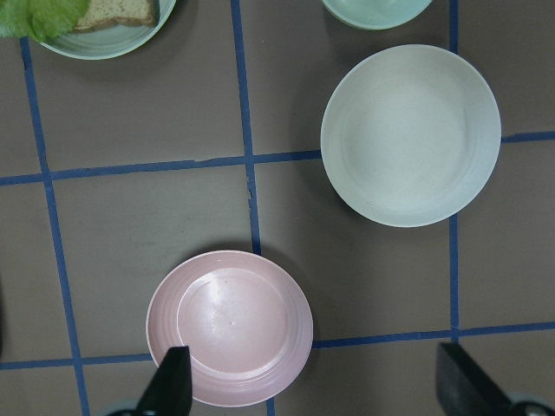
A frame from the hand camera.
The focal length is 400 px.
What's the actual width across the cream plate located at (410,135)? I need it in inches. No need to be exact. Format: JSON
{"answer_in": 8}
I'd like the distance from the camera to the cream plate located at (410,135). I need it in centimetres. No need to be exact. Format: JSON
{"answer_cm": 47}
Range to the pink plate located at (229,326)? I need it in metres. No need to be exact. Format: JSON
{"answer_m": 0.51}
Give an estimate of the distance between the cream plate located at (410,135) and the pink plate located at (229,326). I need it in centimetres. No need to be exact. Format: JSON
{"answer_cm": 32}
